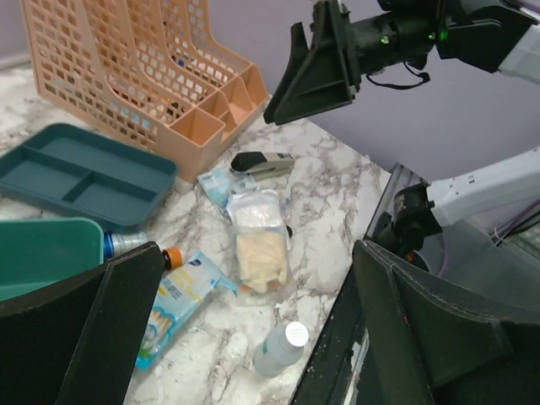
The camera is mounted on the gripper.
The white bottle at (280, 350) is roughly 1.7 inches across.
